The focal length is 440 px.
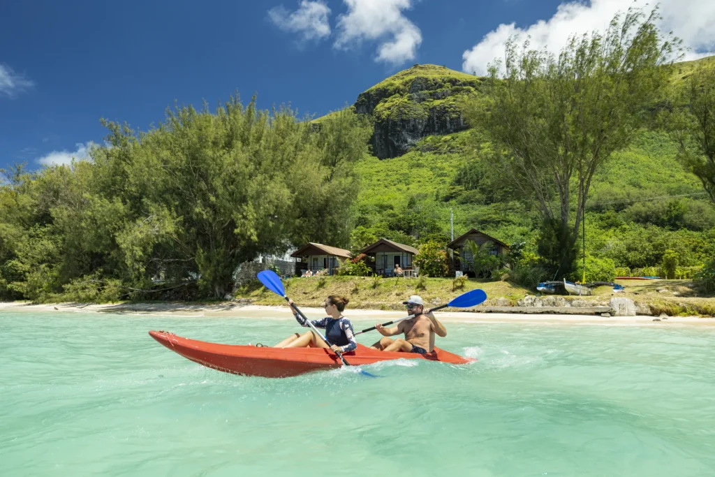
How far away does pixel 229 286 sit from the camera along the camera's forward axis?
2458 cm

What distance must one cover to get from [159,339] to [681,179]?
5710 centimetres

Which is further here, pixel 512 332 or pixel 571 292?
pixel 571 292

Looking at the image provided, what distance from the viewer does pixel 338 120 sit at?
1219 inches

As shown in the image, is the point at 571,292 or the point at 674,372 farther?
the point at 571,292

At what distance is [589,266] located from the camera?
21891 mm

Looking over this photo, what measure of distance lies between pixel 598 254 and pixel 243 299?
78.8ft

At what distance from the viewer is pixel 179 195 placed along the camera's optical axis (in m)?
23.0

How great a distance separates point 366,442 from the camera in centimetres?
457

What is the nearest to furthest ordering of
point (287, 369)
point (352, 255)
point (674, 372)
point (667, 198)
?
point (287, 369)
point (674, 372)
point (352, 255)
point (667, 198)

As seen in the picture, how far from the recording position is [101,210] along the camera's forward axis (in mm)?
21734

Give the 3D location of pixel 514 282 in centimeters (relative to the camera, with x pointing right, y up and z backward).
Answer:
(731, -204, -2038)

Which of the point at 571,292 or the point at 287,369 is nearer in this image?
the point at 287,369

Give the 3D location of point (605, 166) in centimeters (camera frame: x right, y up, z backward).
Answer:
(1250, 363, -2214)

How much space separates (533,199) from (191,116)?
18.9 metres

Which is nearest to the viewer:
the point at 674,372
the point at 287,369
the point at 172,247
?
the point at 287,369

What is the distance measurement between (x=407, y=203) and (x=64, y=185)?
3696 centimetres

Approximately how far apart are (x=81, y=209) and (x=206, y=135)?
9.92m

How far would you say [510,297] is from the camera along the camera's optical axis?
18.4 m

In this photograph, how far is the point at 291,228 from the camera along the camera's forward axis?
24.9 m

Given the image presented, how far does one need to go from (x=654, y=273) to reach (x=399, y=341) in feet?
87.2

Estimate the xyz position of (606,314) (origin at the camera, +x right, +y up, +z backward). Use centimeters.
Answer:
(896, -274, -1579)

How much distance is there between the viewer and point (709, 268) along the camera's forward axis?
17672mm
